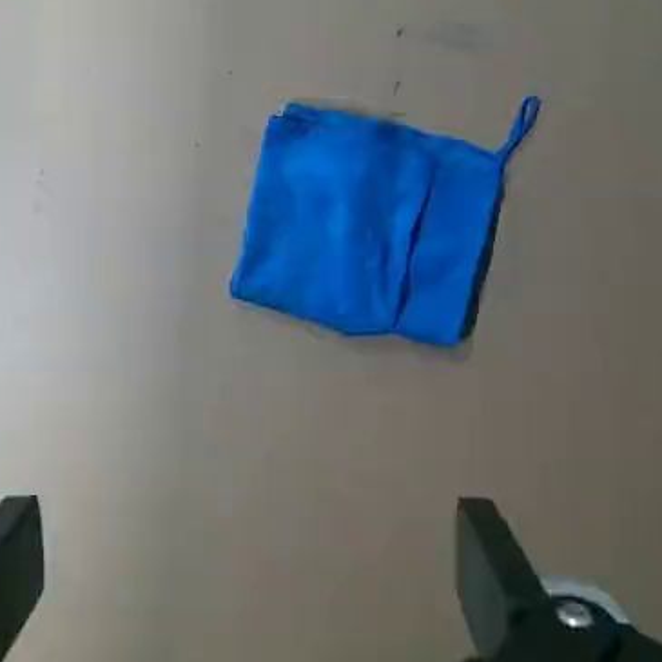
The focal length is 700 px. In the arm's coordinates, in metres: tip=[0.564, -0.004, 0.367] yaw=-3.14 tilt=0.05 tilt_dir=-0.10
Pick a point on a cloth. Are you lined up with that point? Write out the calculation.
Cloth: pixel (372, 214)
Where the gripper would land: (304, 281)
Gap right in the picture ≈ 0.047 m
Gap up in the picture ≈ 0.047 m
Picture right, in the arm's axes = (cos(yaw), sin(yaw)) = (cos(-3.14), sin(-3.14)) = (-1.000, -0.002)
Picture up, in the arm's axes = (-sin(yaw), cos(yaw)) = (0.002, -1.000)
Move = gap right * picture right + gap up * picture up = 0.047 * (-1.000, -0.002) + 0.047 * (0.002, -1.000) = (-0.047, -0.047) m
New position = tip + move = (0.564, -0.004) + (-0.047, -0.047) = (0.517, -0.051) m
Distance to move = sqrt((-0.047)^2 + (-0.047)^2) = 0.066 m
Lined up (within 0.02 m)? 0.066 >= 0.02, so no
